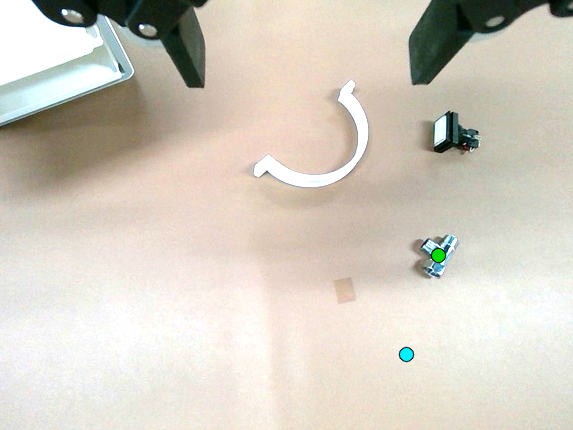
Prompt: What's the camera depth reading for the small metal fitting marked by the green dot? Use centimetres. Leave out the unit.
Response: 44.4

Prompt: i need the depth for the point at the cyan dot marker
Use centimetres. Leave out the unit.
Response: 42.1

